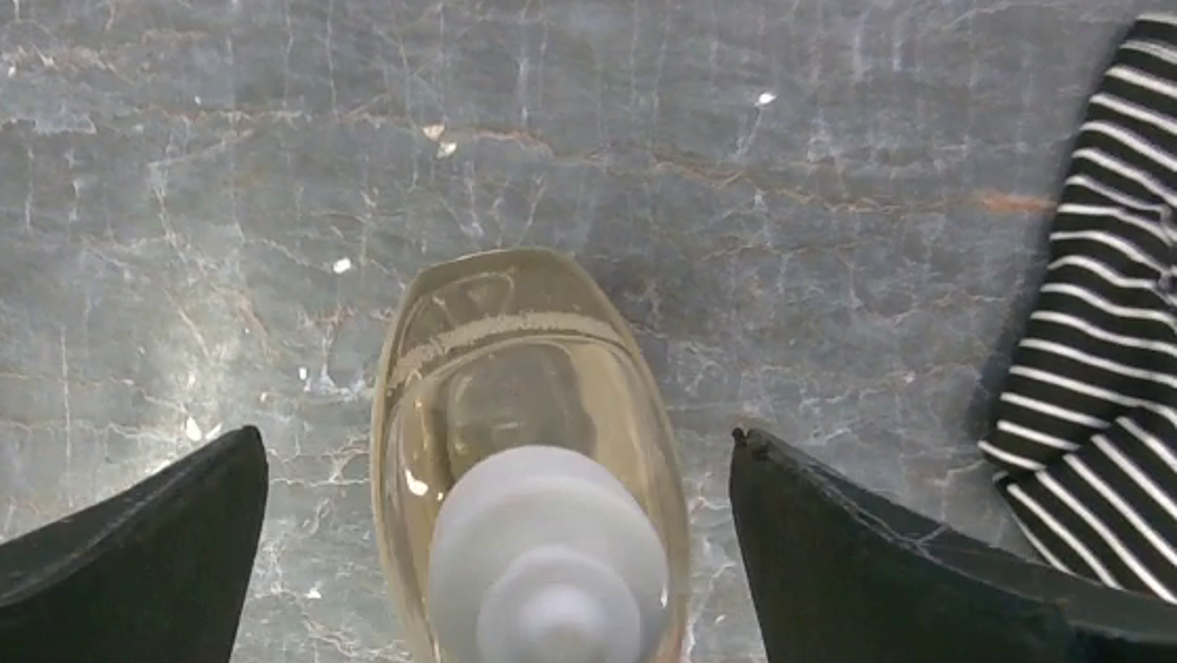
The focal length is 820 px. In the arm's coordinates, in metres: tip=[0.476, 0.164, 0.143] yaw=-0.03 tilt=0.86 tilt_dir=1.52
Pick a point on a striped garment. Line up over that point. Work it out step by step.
Striped garment: pixel (1081, 445)
Spot straight below the gripper: (487, 404)
Gap right in the picture ≈ 0.188 m
Gap up in the picture ≈ -0.012 m
Picture right, in the arm's axes = (cos(yaw), sin(yaw)) = (cos(-0.03), sin(-0.03)) = (1.000, -0.030)
Picture up, in the arm's axes = (-sin(yaw), cos(yaw)) = (0.030, 1.000)
Move = gap right · picture right + gap up · picture up = 0.188 · (1.000, -0.030) + (-0.012) · (0.030, 1.000) = (0.188, -0.018) m
Target = tip + move = (0.476, 0.164) + (0.188, -0.018) = (0.664, 0.146) m
Length of the move = √(0.188² + (-0.018)²) = 0.189 m
Lined up to begin with (within 0.02 m)? 0.189 ≥ 0.02, so no
